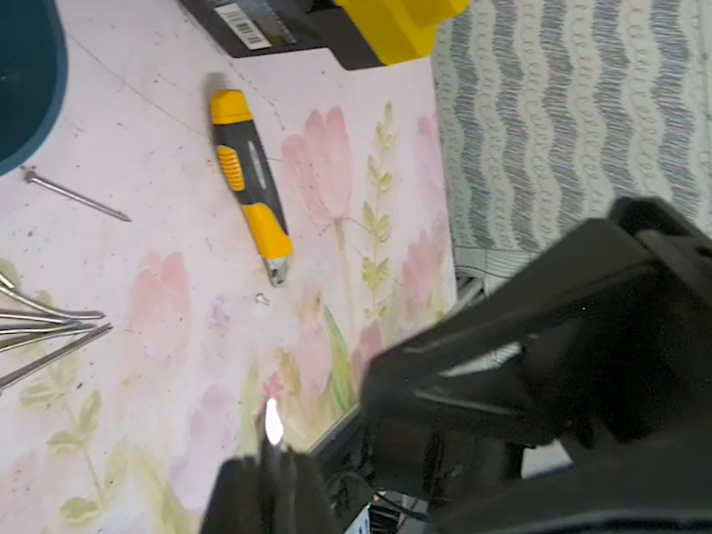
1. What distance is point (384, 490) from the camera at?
24.4in.
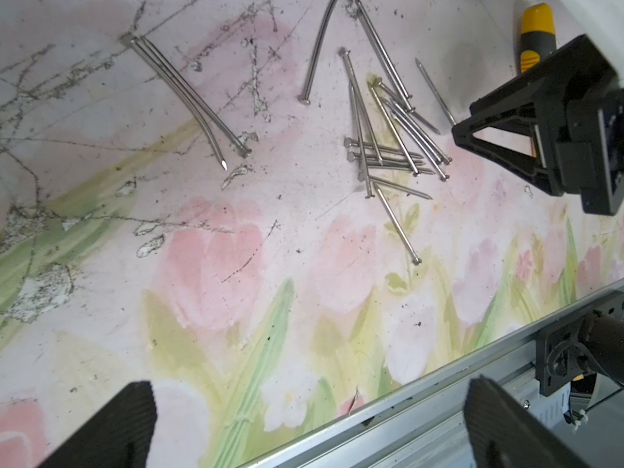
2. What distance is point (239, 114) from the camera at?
7.6in.
